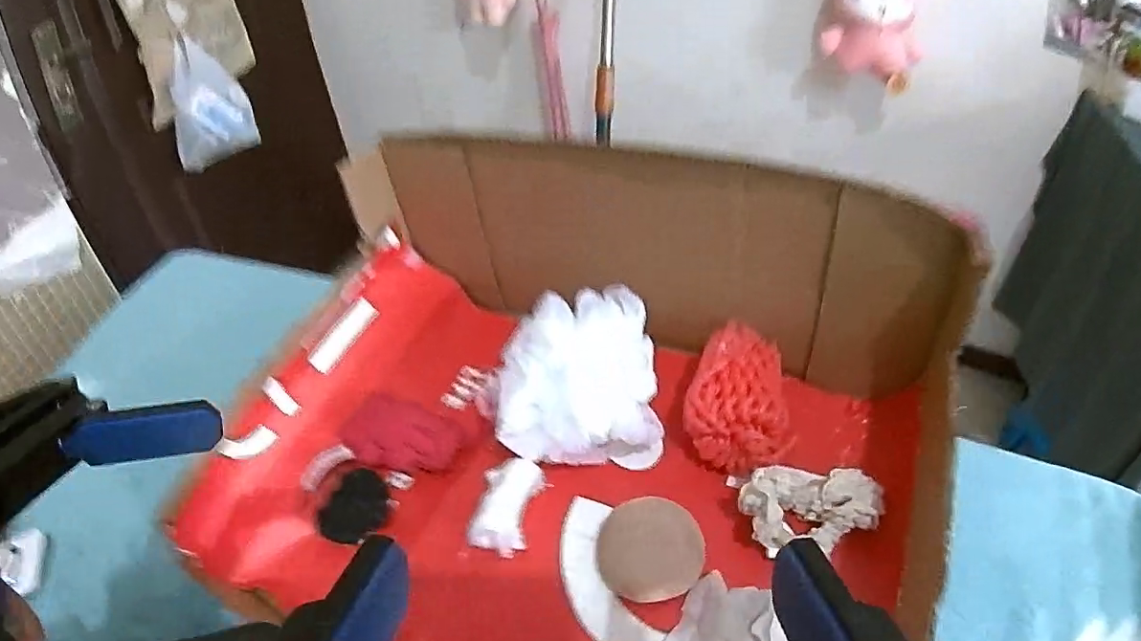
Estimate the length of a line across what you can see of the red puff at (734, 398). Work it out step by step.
True size ~ 5.2 cm
Opposite edges: (684, 406), (782, 392)
Apparent size = sqrt((782 - 684)**2 + (406 - 392)**2) = 99 px
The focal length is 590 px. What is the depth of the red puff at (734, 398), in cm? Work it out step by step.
Distance from the camera = focal length * true size / apparent size = 590 * 5.2 / 99 = 31.0 cm
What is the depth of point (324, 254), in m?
1.67
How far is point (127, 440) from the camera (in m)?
0.15
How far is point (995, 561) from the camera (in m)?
0.26
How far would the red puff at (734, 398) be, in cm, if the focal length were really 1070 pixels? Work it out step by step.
Distance from the camera = focal length * true size / apparent size = 1070 * 5.2 / 99 = 56.2 cm
